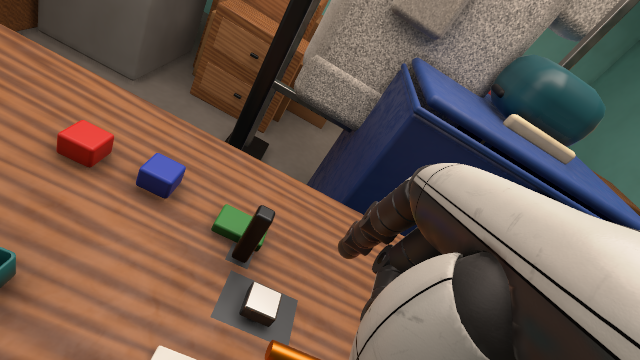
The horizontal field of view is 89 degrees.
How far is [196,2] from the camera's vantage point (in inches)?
88.46

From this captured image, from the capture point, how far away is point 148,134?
689 millimetres

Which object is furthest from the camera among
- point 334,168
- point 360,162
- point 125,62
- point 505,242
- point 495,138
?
point 125,62

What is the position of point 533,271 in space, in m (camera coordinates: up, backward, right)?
(-0.023, -0.081, 0.052)

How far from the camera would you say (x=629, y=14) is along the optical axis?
2.966m

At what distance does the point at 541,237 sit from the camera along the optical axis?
85mm

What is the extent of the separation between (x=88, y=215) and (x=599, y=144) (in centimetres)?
373.3

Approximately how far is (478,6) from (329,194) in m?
0.891

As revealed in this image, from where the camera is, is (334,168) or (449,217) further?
(334,168)

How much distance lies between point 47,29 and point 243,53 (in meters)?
1.086

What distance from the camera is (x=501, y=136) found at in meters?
0.989

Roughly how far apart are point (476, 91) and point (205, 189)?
1176 millimetres

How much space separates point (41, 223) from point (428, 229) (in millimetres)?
543

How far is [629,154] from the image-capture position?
8.638 ft

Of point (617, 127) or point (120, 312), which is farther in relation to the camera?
point (617, 127)

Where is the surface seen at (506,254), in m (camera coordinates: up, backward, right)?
(-0.020, -0.090, 0.051)

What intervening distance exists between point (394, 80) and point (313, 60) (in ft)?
1.121

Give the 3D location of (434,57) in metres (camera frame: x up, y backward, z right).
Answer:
(0.482, -1.298, 0.451)

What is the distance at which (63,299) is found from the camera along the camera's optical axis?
41.0 cm

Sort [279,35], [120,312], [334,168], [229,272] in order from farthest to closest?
[334,168] > [279,35] > [229,272] > [120,312]

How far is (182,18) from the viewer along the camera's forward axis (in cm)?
216.8

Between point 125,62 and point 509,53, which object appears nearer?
point 509,53

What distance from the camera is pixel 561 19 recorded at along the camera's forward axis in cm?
120.8
